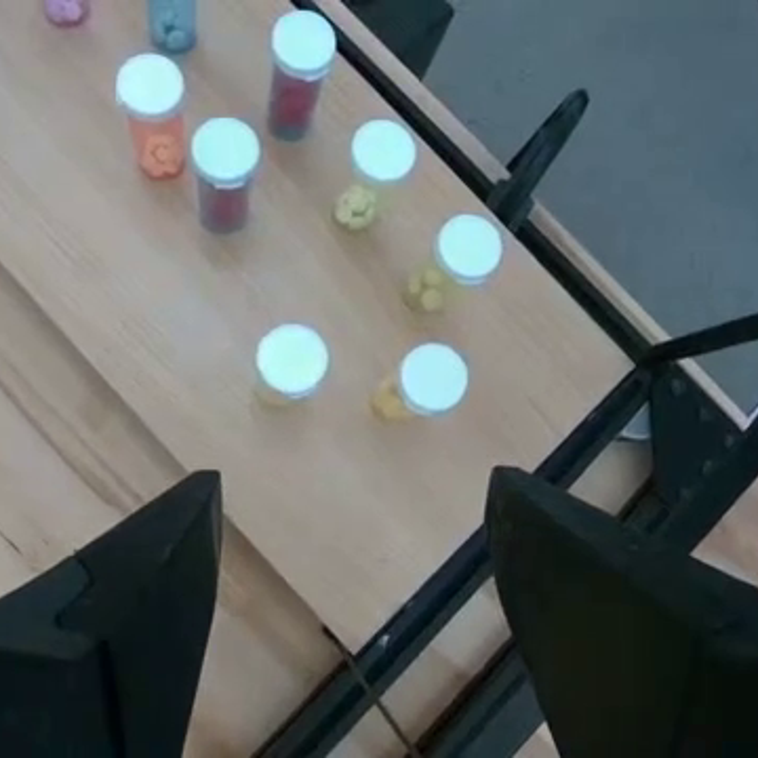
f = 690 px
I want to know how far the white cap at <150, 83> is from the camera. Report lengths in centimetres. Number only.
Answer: 26.6
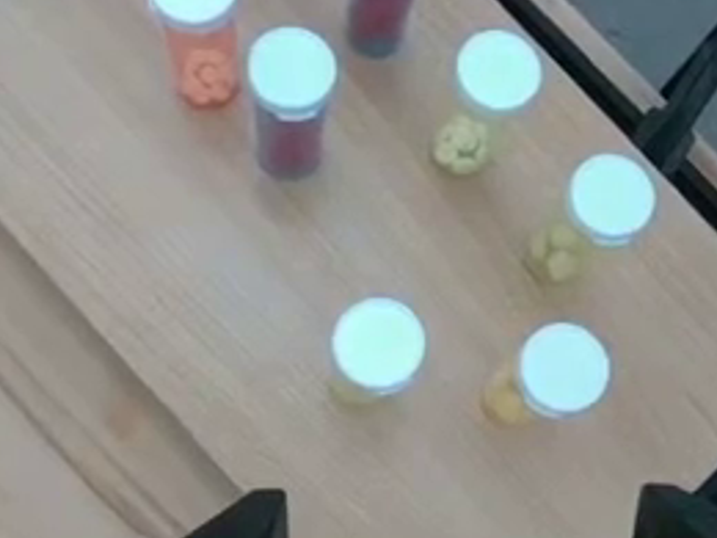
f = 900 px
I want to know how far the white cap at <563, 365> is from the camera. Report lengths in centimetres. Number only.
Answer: 25.9
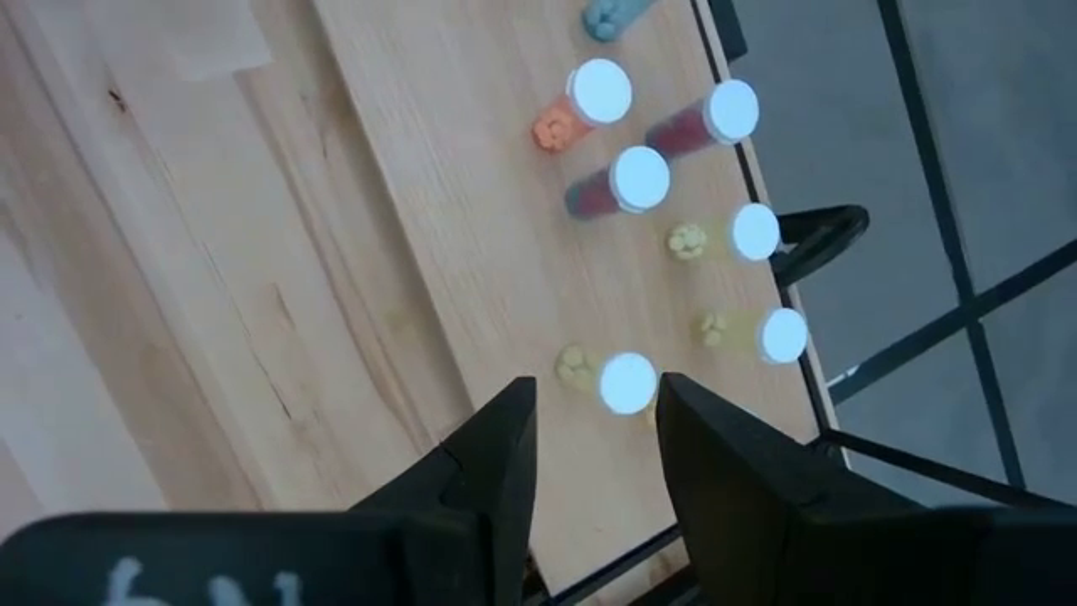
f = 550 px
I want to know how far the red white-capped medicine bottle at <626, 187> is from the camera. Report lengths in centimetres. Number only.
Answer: 22.8
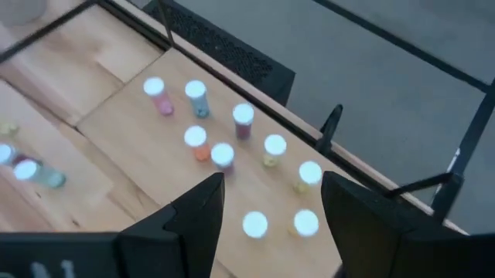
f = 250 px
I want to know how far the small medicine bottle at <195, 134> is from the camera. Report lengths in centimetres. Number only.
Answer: 30.0
